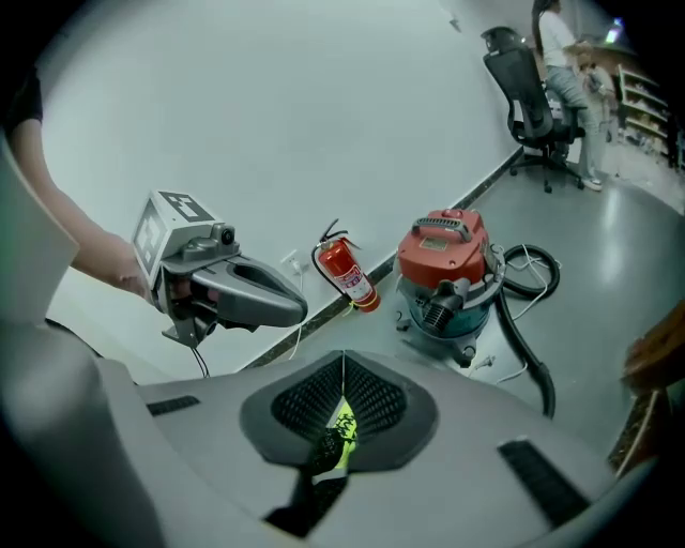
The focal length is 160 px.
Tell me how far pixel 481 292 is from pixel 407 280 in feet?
0.598

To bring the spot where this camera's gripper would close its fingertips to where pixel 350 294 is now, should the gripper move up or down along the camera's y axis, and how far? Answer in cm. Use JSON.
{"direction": "down", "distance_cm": 5.6}

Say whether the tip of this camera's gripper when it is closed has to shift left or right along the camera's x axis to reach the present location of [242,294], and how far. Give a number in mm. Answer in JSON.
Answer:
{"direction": "left", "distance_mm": 71}

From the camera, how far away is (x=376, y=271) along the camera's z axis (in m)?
0.888

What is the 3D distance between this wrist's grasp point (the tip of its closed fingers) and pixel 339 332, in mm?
776

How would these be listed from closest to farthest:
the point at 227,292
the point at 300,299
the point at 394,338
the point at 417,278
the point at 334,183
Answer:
the point at 227,292
the point at 300,299
the point at 417,278
the point at 334,183
the point at 394,338

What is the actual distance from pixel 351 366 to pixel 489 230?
112.5cm

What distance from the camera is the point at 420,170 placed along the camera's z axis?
694 millimetres

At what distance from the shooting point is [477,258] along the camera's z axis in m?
0.281

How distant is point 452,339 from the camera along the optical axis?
1.514 feet

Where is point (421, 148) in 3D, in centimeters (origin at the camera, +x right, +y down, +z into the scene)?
(39.2, -61.5, 63.7)

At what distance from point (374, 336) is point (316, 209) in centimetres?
62.7

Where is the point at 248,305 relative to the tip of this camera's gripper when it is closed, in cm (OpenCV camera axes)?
(-6.7, -2.6, 0.9)

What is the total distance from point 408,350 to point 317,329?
1.724ft

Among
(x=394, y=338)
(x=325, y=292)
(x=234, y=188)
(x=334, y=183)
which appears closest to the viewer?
(x=234, y=188)

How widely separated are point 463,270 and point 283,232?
61.1 cm

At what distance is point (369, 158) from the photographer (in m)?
0.593

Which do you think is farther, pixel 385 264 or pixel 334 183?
pixel 385 264

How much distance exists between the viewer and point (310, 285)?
30.55 inches

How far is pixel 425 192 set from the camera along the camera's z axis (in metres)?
0.765

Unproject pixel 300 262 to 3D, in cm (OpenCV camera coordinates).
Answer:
(-18.7, -4.0, 70.1)

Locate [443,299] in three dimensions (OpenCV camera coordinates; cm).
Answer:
(20.6, 5.6, 29.3)

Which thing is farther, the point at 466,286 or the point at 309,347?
the point at 309,347

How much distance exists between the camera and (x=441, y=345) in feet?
1.820

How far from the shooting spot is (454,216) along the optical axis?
0.371m

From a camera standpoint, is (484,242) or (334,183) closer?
(484,242)

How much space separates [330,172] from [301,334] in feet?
2.798
